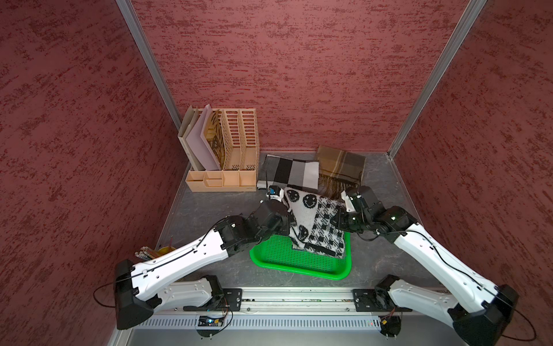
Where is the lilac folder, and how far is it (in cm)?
(205, 158), 101.2 cm
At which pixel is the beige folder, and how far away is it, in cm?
(195, 165), 99.3 cm
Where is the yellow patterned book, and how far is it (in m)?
(213, 136), 1.012 m
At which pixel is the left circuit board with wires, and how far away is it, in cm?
(204, 321), 73.1 cm
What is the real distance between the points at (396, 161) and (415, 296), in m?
0.857
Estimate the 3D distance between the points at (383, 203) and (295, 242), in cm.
53.0
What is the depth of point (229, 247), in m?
0.459
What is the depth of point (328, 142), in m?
1.213
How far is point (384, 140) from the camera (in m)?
1.207
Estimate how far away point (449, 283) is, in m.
0.436
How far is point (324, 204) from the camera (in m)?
0.794
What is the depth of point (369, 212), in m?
0.558
